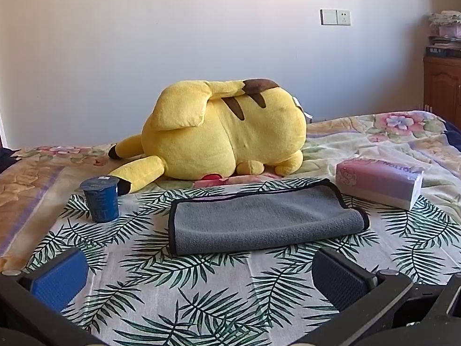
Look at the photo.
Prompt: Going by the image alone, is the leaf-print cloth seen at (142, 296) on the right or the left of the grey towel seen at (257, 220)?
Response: Left

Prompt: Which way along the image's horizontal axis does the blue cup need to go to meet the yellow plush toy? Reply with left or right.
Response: Right

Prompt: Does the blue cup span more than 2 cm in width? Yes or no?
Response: Yes

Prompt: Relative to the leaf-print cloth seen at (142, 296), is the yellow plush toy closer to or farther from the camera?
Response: Farther

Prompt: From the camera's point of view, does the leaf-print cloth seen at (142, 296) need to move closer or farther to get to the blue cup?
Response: Farther

